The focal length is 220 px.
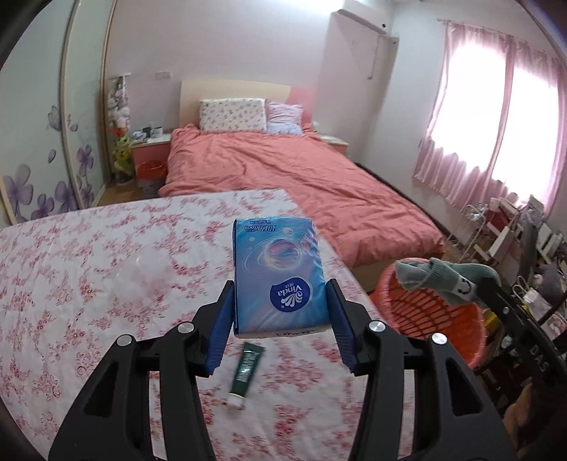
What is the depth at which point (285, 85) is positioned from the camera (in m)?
2.06

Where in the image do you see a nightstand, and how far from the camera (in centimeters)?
[151, 149], 165.9 centimeters

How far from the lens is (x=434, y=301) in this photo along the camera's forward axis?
16.51 inches

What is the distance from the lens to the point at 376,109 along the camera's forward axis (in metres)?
2.67

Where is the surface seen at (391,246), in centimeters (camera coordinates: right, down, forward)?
(48.4, 6.6, 88.6)

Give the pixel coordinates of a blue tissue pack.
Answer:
(278,277)

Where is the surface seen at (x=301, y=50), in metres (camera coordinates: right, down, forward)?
(0.222, -2.088, 1.872)

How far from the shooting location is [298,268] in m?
0.11

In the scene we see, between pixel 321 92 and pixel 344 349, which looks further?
pixel 321 92

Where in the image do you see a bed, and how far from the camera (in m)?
(284,170), 1.356 m

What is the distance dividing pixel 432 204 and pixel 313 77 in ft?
6.92

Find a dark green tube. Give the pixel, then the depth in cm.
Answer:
(246,369), 19.3 cm

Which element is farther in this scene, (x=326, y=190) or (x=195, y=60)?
(x=195, y=60)

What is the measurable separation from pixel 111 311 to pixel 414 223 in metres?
1.30

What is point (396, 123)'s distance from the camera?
8.022 ft

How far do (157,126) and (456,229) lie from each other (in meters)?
3.45

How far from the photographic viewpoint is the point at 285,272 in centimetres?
10.8

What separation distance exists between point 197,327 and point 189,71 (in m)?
2.45

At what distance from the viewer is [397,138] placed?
2.48 metres

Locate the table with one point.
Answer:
[89, 284]

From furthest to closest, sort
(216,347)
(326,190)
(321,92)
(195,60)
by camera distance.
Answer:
(321,92) > (195,60) > (326,190) > (216,347)

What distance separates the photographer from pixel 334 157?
176.0 cm
